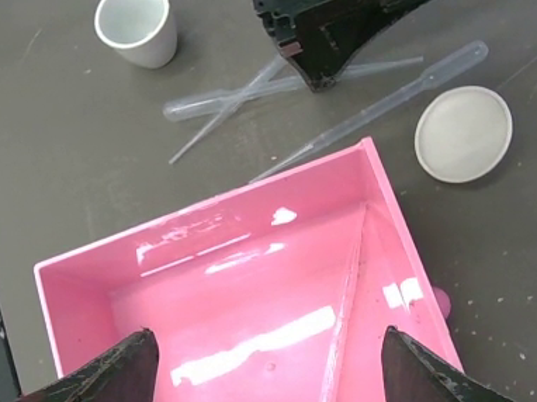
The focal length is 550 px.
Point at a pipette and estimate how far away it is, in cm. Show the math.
Location: (458, 62)
Opposite edges: (252, 181), (486, 46)
Apparent size = sqrt((486 - 252)**2 + (181 - 46)**2) = 270 px
True size ~ 15.7 cm
Depth = focal length * true size / apparent size = 550 * 15.7 / 270 = 32.0 cm
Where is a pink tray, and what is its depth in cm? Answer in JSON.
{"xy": [269, 288], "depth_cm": 30.7}
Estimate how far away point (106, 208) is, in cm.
33.9
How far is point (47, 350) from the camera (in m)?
0.327
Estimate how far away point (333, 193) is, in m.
0.281
